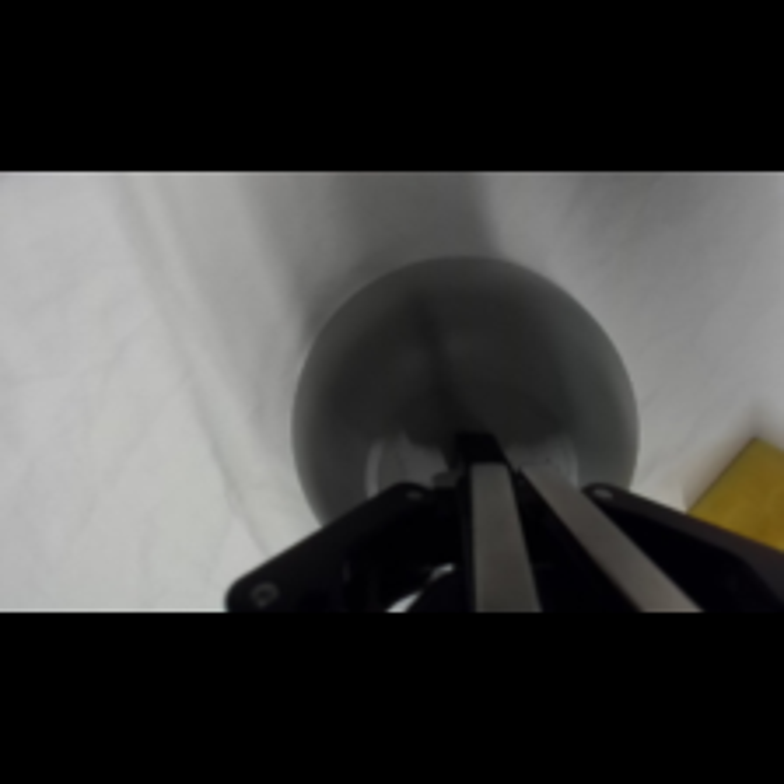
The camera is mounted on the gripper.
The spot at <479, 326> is 4.8 cm above the tabletop.
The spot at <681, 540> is 13.4 cm above the tabletop.
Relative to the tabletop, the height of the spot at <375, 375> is 5.3 cm.
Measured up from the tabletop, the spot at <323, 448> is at 5.4 cm.
